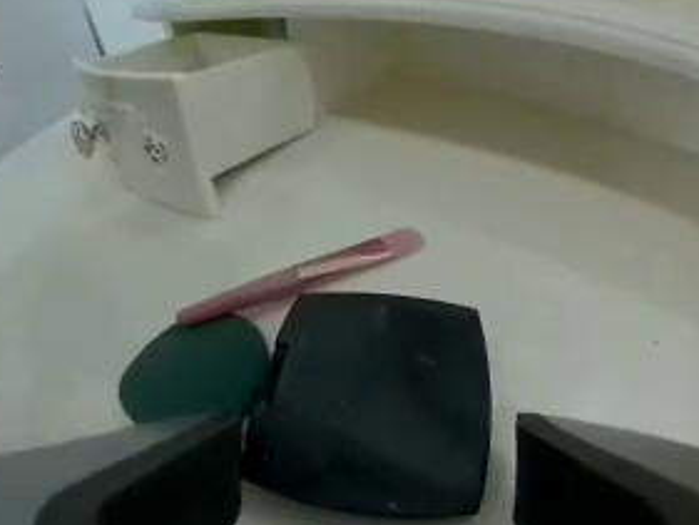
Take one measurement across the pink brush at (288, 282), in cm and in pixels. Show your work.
True size ≈ 11.1 cm
Endpoints: (180, 322), (421, 235)
Size in pixels = √((421 − 180)² + (322 − 235)²) = 256 px
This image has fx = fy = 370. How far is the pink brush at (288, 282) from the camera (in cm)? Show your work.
Depth = focal length × true size ÷ size in pixels = 370 × 11.1 ÷ 256 = 16.0 cm
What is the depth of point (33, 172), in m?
0.259
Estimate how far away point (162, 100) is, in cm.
15.7
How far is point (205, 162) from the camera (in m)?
0.179
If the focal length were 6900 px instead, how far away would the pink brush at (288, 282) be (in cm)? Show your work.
Depth = focal length × true size ÷ size in pixels = 6900 × 11.1 ÷ 256 = 299.2 cm
